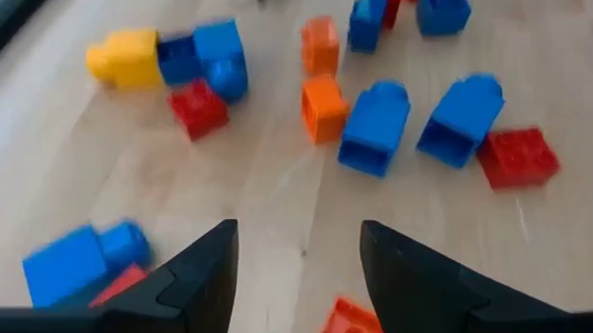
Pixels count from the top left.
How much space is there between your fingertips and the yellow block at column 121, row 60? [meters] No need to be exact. About 0.22 m.
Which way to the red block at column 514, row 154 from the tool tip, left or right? Right.
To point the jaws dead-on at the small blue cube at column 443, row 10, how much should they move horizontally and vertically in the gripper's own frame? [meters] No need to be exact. Right: 0.13 m, then up: 0.08 m.
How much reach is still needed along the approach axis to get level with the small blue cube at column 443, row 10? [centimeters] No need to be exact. About 21 cm.
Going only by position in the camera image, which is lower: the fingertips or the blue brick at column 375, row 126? The fingertips.
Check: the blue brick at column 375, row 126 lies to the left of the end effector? No.
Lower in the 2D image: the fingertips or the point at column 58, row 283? The point at column 58, row 283.
